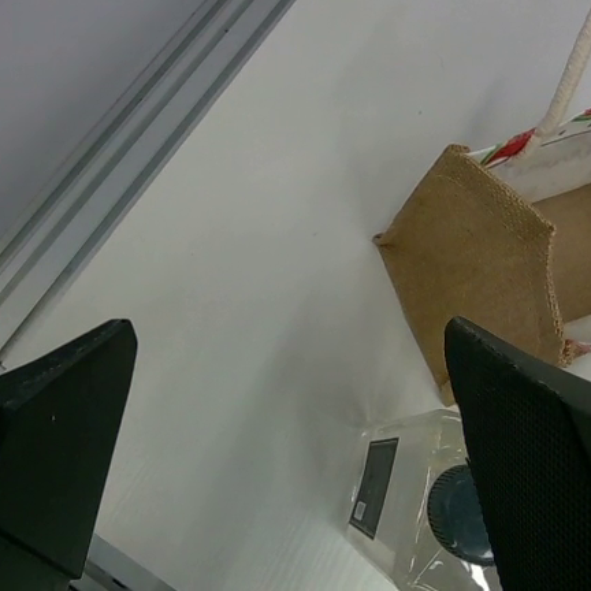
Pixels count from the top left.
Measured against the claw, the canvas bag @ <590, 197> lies right.
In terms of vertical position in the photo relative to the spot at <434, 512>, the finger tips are further up.
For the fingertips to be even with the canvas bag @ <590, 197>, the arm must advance 0.248 m.
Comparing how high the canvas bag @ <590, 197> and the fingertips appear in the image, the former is higher.
